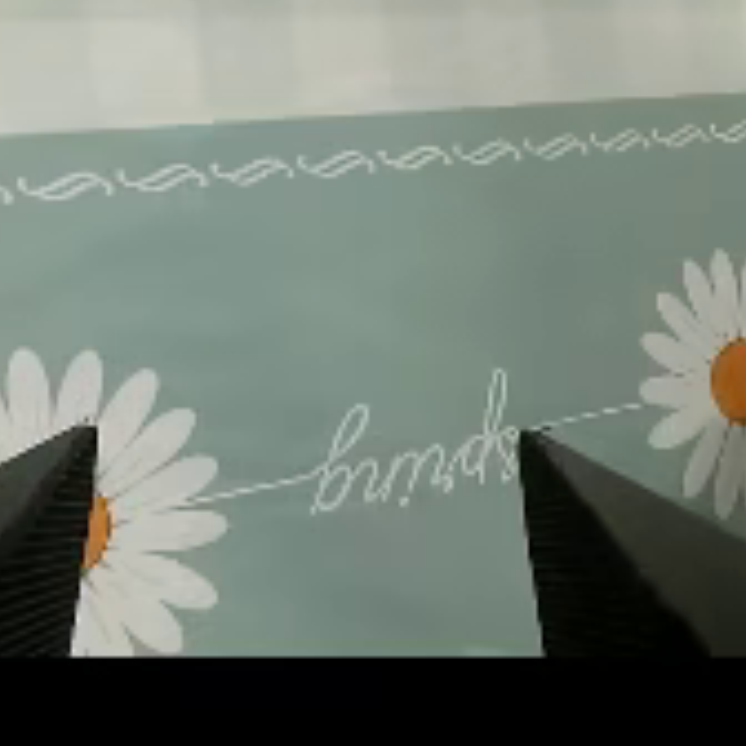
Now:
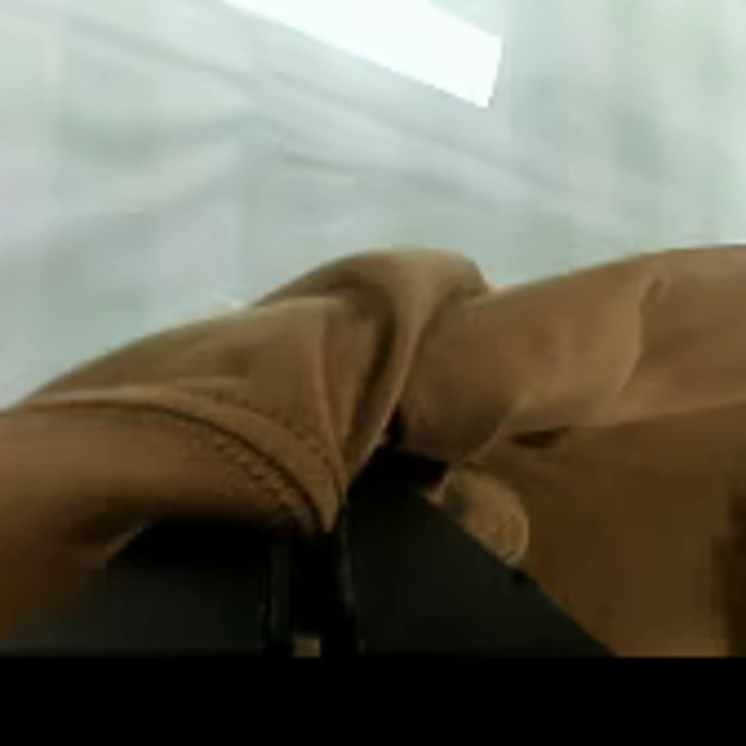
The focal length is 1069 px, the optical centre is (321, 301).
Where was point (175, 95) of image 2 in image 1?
out of view
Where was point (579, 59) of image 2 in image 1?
out of view
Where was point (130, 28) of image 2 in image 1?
out of view
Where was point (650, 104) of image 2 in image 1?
out of view
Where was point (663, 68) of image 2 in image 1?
out of view
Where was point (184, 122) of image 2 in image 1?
out of view
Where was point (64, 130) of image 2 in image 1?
out of view
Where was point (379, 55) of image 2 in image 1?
out of view
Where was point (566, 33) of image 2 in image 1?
out of view
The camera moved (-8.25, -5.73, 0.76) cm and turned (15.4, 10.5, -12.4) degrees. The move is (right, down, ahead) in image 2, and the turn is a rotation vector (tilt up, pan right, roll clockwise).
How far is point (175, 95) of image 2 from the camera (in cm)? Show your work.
Match in image 1: out of view, so can't triangulate
Estimated depth ~ 39.7 cm
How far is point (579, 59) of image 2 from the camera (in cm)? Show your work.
Match in image 1: out of view, so can't triangulate
Estimated depth ~ 54.9 cm
